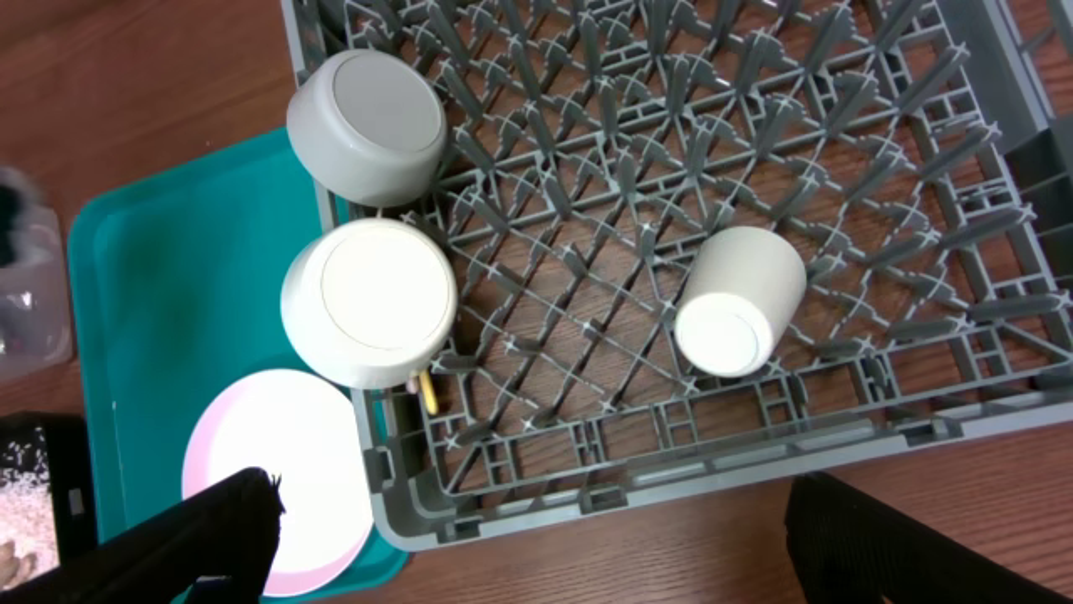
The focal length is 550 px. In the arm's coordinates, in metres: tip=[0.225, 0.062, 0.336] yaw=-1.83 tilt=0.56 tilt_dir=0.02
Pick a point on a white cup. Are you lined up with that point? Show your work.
White cup: pixel (366, 123)
Where the gripper would land: (606, 391)
Gap right in the image: about -0.157 m
Gap up in the image: about 0.183 m
Image right, in the arm's axes = (cos(yaw), sin(yaw)) = (cos(-1.83), sin(-1.83)) = (-0.256, -0.967)
Image up, in the arm's axes = (-sin(yaw), cos(yaw)) = (0.967, -0.256)
Move = gap right * image right + gap up * image up = -0.157 * (-0.256, -0.967) + 0.183 * (0.967, -0.256) = (0.217, 0.105) m
Target = tip + move = (0.225, 0.062) + (0.217, 0.105) = (0.442, 0.167) m
Distance to move = sqrt(0.217^2 + 0.105^2) = 0.241 m
Lined up (within 0.02 m)? 0.241 >= 0.02, so no
